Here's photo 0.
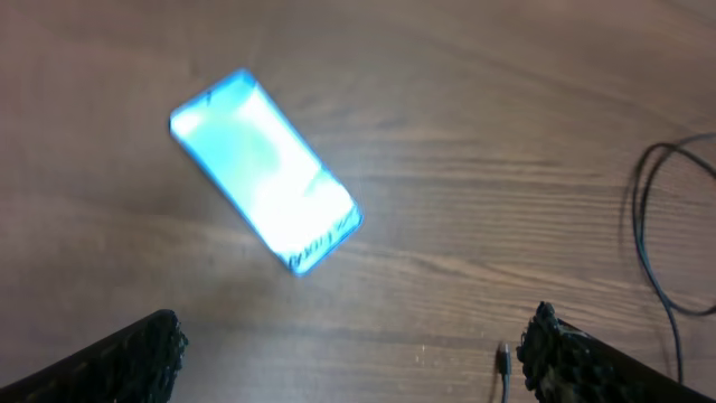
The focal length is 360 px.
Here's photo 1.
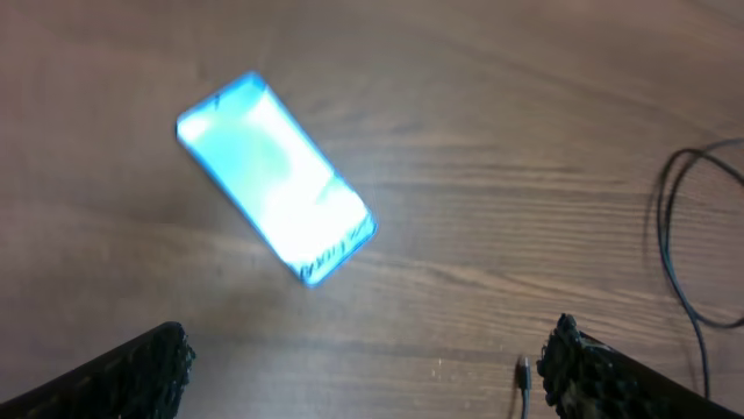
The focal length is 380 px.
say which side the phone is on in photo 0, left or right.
left
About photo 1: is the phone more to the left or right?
left
